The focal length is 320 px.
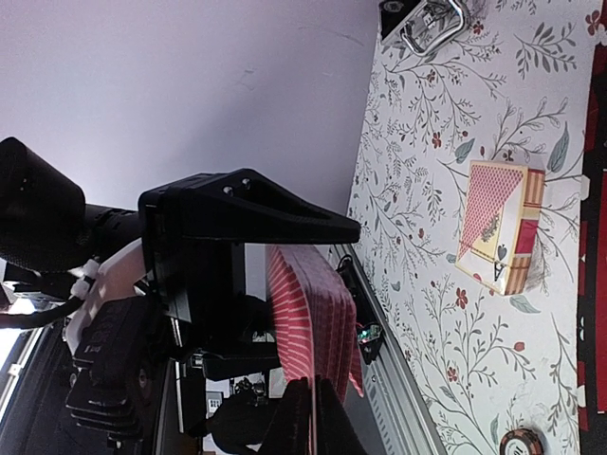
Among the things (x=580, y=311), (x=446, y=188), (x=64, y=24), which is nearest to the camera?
(x=580, y=311)

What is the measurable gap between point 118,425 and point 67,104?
0.64m

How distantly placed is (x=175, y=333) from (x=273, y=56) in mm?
500

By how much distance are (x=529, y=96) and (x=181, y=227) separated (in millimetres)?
243

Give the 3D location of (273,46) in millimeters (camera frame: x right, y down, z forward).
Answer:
(-55, -312, 503)

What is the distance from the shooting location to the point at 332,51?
1.710 ft

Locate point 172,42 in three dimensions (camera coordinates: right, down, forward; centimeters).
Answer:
(-23.1, -31.9, 46.8)

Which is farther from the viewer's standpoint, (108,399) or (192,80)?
(192,80)

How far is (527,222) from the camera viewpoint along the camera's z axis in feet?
0.60

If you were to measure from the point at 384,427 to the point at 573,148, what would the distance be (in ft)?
1.36

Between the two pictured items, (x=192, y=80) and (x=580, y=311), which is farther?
(x=192, y=80)

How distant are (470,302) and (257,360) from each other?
0.20 m

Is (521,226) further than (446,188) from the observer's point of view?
No

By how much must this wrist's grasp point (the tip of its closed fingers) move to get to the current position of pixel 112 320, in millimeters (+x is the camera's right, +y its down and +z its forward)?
(-70, -18, 5)

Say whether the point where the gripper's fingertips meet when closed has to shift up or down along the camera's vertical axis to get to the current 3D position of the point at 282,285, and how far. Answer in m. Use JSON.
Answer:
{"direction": "up", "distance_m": 0.028}

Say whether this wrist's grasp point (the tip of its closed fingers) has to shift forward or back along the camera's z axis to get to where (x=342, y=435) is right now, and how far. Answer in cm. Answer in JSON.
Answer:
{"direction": "back", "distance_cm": 3.2}

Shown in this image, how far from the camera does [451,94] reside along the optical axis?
0.28 metres

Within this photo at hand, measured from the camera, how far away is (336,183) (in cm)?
65.7

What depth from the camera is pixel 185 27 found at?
0.46 m

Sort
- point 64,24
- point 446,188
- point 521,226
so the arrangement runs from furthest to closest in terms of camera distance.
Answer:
point 64,24
point 446,188
point 521,226

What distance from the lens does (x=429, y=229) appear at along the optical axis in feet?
1.09

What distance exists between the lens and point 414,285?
0.36m

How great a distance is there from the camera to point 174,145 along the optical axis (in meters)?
0.57

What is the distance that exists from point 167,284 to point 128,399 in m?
0.08

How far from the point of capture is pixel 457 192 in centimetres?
28.1

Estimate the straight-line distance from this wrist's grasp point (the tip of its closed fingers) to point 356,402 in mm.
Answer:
500

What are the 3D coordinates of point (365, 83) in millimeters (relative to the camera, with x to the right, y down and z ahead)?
(113, -265, 559)
